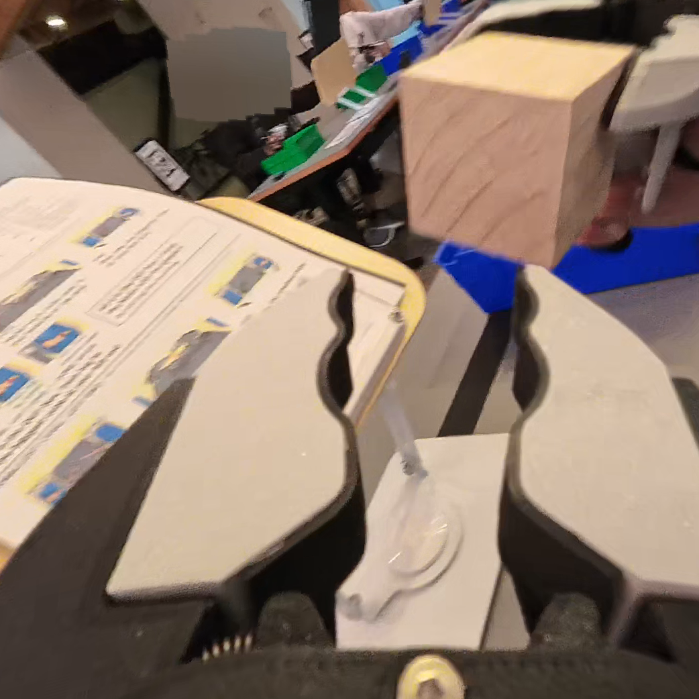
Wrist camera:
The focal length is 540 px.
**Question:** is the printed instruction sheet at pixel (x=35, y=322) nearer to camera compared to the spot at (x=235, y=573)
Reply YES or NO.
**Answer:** NO

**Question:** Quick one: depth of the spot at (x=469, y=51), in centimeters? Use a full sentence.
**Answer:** The spot at (x=469, y=51) has a depth from the camera of 15.2 cm.

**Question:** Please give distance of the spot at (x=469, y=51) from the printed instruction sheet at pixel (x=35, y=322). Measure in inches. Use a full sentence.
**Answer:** As the crow flies, the spot at (x=469, y=51) to the printed instruction sheet at pixel (x=35, y=322) is 15.0 in.

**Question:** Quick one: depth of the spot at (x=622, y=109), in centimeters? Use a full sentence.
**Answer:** Looking through the camera, the spot at (x=622, y=109) is about 13.4 cm away.

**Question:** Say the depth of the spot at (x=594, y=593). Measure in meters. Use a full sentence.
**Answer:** Seen from the camera, the spot at (x=594, y=593) lies at a depth of 0.062 m.

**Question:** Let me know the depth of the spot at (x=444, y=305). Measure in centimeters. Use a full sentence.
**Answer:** The z-distance from the camera to the spot at (x=444, y=305) is 75.7 cm.

